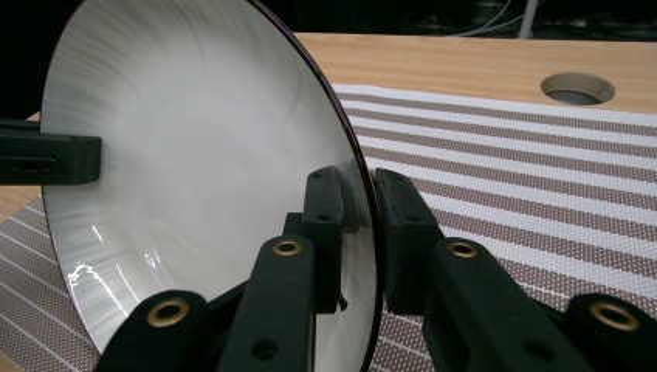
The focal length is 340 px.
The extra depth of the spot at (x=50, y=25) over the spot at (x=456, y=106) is 59 centimetres.
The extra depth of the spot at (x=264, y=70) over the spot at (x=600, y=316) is 6 centimetres.
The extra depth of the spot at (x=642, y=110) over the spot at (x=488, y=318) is 18 centimetres.
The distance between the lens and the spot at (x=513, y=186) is 21 centimetres.
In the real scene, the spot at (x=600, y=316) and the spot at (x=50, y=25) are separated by 119 centimetres, point to point.
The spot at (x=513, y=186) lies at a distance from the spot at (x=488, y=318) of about 18 centimetres.
